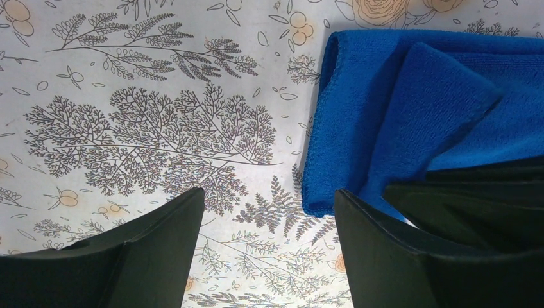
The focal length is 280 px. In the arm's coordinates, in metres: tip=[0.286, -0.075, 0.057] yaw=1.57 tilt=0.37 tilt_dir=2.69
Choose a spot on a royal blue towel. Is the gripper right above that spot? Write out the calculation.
Royal blue towel: at (431, 99)
Going straight down, the gripper lands at: (256, 145)
Error right in the picture ≈ 0.091 m
Error up in the picture ≈ 0.045 m
Picture right, in the arm's axes = (cos(yaw), sin(yaw)) = (cos(1.57), sin(1.57)) = (0.001, 1.000)
Picture up, in the arm's axes = (-sin(yaw), cos(yaw)) = (-1.000, 0.001)
Move = error right · picture right + error up · picture up = 0.091 · (0.001, 1.000) + 0.045 · (-1.000, 0.001) = (-0.045, 0.091) m
New position = tip + move = (0.286, -0.075) + (-0.045, 0.091) = (0.241, 0.016) m
Distance to move = √((-0.045)² + 0.091²) = 0.102 m
Lined up (within 0.02 m)? 0.102 ≥ 0.02, so no
